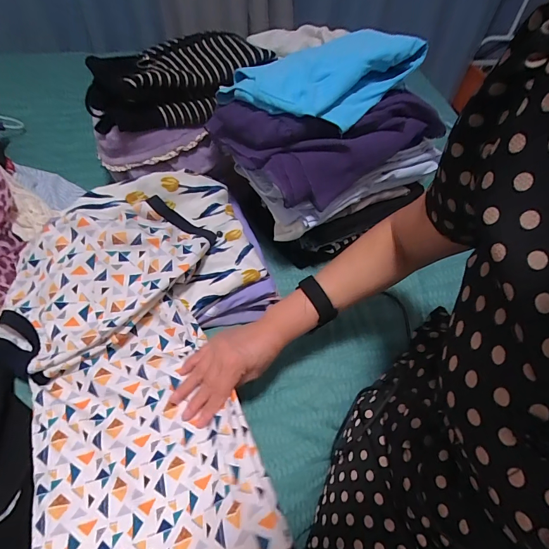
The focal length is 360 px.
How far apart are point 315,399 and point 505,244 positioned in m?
0.357

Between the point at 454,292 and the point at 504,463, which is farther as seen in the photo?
the point at 454,292

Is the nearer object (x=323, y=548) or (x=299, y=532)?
(x=323, y=548)

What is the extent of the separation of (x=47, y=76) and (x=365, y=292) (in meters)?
1.076

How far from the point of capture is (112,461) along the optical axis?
0.400m

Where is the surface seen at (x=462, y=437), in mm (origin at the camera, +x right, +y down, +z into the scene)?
(131, 114, 243)

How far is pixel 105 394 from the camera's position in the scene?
1.472ft

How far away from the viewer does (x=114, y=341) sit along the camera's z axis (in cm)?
46.7

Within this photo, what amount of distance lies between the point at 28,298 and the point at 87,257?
103 millimetres

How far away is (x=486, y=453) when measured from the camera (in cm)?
22.7

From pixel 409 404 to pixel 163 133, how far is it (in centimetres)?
52.4

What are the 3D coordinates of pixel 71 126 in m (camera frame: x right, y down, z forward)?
(-0.488, -0.355, 0.871)

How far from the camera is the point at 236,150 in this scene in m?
0.536

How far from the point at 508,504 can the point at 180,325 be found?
1.305 feet

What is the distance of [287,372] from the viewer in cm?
52.2

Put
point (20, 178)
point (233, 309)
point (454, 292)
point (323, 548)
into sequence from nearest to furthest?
point (323, 548) → point (233, 309) → point (454, 292) → point (20, 178)

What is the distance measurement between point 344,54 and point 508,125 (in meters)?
0.397

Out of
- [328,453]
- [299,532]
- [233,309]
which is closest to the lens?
[299,532]

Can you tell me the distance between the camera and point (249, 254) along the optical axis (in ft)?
1.809

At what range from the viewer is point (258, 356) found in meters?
0.429

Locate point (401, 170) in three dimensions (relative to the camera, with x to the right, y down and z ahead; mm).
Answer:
(214, -175, 603)

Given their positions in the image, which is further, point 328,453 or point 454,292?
point 454,292

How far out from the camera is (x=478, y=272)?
0.840 feet
